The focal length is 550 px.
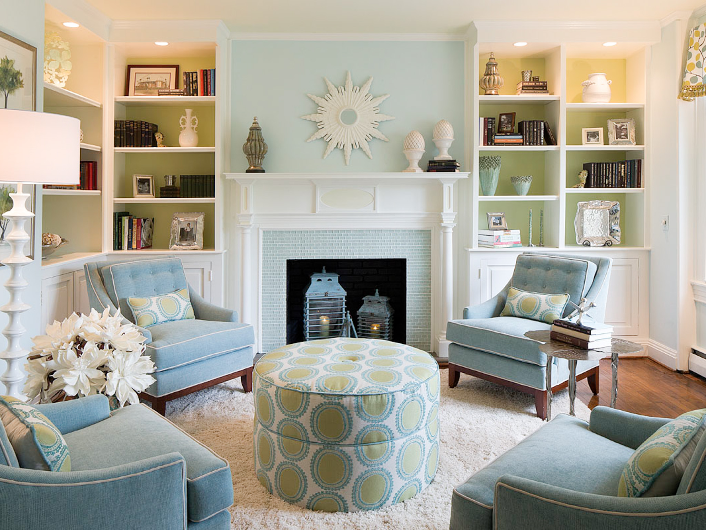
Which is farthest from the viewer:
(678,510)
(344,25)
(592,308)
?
(344,25)

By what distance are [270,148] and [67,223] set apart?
1.68m

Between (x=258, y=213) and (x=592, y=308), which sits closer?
(x=592, y=308)

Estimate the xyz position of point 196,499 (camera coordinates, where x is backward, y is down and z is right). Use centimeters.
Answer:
(-155, 66, -44)

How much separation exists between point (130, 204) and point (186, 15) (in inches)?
61.6

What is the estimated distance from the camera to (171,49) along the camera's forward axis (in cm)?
441

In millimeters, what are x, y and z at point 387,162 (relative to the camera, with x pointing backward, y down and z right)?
(-4551, -845, 287)

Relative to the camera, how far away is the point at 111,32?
4.20 meters

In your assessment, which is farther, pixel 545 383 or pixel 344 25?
pixel 344 25

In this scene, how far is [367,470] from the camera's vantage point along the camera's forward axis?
2.16 meters

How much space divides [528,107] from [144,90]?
318cm

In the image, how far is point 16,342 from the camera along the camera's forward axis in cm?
231

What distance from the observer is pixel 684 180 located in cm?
399

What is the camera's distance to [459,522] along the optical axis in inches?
60.8

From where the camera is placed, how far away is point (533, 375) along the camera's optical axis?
10.3ft

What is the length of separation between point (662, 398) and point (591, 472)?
88.5 inches

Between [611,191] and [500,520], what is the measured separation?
3.66m

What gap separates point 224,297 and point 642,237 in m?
3.43

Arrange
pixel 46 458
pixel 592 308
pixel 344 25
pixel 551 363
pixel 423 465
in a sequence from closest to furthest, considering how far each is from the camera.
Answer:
pixel 46 458 < pixel 423 465 < pixel 551 363 < pixel 592 308 < pixel 344 25

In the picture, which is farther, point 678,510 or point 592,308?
point 592,308

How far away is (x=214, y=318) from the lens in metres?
3.62

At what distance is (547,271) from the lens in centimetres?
372

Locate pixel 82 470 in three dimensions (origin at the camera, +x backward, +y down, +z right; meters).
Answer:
(-1.49, 0.55, -0.72)
